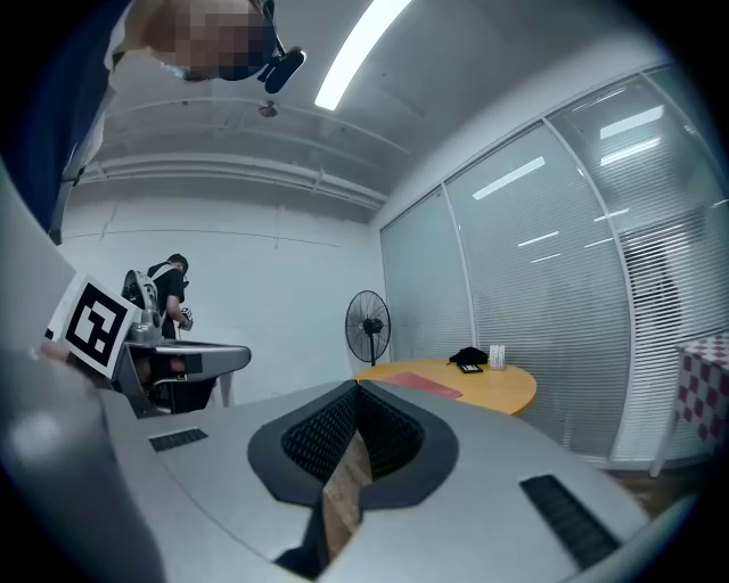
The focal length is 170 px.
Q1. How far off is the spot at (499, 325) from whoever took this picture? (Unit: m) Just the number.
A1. 1.03

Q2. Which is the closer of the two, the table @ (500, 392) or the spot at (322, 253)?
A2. table @ (500, 392)

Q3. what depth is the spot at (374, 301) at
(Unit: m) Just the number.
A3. 1.89

